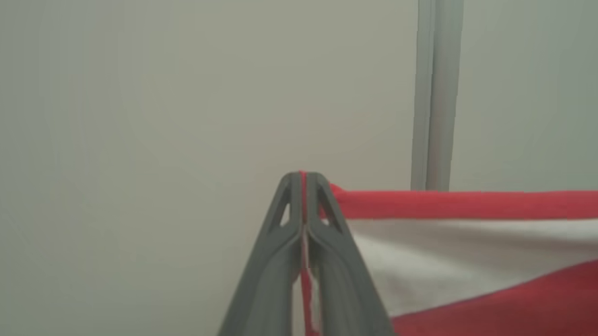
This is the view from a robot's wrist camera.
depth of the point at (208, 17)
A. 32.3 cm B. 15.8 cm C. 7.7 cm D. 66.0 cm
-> A. 32.3 cm
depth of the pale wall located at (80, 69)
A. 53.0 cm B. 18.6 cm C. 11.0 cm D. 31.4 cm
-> D. 31.4 cm
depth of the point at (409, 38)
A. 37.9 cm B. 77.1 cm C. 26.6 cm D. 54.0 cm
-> A. 37.9 cm
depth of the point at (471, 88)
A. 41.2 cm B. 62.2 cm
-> A. 41.2 cm
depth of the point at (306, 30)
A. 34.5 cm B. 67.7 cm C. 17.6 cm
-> A. 34.5 cm
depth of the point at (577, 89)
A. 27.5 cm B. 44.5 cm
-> B. 44.5 cm
